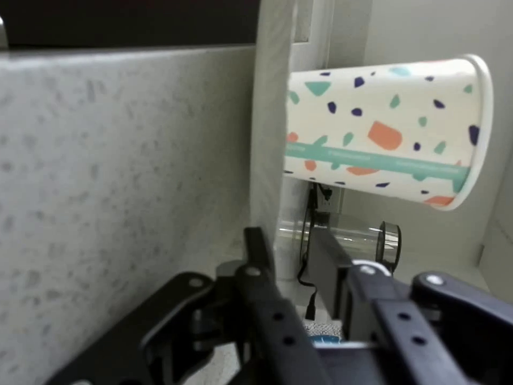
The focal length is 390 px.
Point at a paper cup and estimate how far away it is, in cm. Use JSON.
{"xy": [389, 122], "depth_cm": 19.0}
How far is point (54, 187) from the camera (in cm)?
7.6
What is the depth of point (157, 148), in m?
0.119
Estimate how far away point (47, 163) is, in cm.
7.3
